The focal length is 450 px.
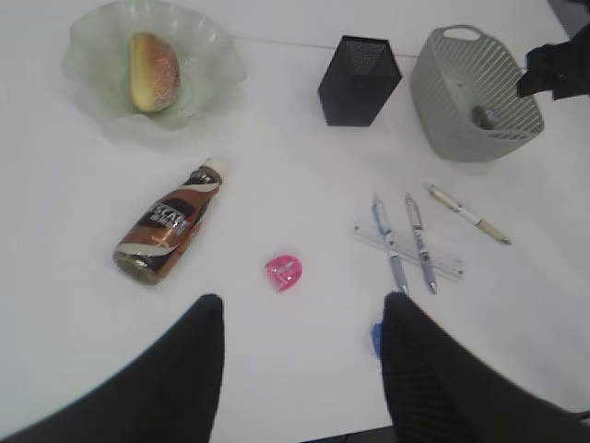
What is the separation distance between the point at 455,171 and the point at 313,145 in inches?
9.05

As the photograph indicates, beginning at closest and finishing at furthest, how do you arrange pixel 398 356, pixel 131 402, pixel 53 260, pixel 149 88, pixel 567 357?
pixel 131 402 < pixel 398 356 < pixel 53 260 < pixel 149 88 < pixel 567 357

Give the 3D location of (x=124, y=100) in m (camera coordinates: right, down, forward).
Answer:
(-0.221, -0.138, 0.590)

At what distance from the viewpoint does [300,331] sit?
51.0 cm

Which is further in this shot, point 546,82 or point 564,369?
point 564,369

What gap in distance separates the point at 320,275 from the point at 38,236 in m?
0.313

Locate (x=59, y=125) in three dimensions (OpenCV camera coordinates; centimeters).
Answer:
(-28.4, -9.8, 55.0)

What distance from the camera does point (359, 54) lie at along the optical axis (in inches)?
24.98

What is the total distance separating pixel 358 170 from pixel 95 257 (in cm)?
35.9

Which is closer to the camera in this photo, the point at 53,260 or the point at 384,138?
the point at 53,260

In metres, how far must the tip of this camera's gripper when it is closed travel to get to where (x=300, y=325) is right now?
0.407

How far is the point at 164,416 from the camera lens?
0.072 meters

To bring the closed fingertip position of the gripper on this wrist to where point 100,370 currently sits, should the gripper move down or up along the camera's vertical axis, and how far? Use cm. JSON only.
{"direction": "down", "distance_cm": 12.5}

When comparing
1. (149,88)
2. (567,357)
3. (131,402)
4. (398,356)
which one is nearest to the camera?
(131,402)

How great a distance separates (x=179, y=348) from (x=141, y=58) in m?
0.542

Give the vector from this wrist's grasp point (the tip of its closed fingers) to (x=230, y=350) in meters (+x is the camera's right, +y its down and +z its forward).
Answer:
(-0.071, 0.119, 0.359)

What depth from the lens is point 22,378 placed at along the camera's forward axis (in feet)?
1.367

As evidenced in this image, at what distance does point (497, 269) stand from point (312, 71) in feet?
1.321

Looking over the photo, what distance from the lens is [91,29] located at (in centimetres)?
57.2

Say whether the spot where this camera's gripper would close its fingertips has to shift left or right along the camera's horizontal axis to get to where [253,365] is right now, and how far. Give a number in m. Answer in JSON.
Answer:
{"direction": "left", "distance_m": 0.047}

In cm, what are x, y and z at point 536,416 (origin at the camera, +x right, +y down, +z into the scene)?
(3.5, 3.1, 6.7)

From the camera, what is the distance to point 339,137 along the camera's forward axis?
66.8 centimetres

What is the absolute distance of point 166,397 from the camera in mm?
74

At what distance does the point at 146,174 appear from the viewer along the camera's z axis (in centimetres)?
55.0

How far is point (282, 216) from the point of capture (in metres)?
0.576

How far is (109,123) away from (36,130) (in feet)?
0.263

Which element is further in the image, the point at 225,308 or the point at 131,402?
the point at 225,308
